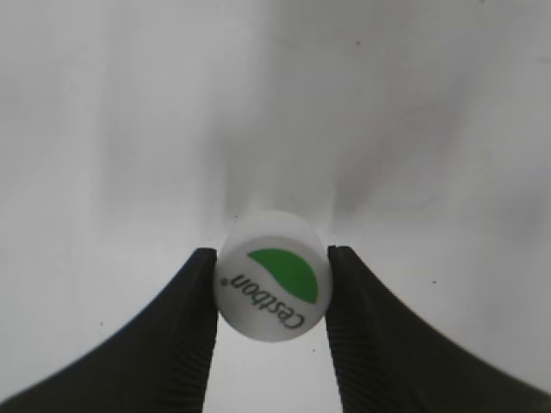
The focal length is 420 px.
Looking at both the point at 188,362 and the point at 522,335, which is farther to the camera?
the point at 522,335

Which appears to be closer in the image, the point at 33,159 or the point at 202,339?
the point at 202,339

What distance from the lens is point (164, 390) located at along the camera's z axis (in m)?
0.067

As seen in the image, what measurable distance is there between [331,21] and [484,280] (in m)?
0.097

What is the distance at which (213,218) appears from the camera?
14.2 cm

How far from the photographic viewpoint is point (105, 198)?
14.2 centimetres

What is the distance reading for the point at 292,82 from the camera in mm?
128

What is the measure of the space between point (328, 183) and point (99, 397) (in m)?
0.093

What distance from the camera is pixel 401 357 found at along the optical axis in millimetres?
69

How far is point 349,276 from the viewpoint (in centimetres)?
9.8

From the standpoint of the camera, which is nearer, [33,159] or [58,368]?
[33,159]

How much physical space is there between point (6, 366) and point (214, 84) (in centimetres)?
13.6

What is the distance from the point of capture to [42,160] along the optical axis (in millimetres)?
140

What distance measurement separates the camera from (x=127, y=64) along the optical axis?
0.426 ft

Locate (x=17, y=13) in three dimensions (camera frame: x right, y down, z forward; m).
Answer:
(-0.078, -0.054, 0.128)

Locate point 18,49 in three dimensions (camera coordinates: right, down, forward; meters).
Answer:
(-0.080, -0.044, 0.131)

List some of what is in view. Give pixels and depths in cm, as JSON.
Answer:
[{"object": "cap", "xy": [274, 288], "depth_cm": 10.5}, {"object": "white table", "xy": [130, 129], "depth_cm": 13.5}]

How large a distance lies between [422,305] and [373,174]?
0.050 metres
